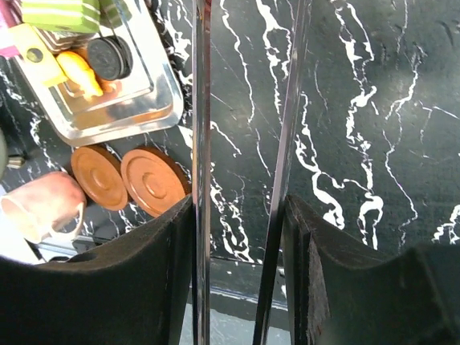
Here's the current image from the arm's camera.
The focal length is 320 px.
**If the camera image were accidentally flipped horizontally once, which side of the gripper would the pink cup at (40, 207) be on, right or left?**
right

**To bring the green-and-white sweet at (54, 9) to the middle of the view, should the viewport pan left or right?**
left

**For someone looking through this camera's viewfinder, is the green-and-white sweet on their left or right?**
left

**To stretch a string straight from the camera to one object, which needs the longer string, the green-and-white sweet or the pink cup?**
the pink cup

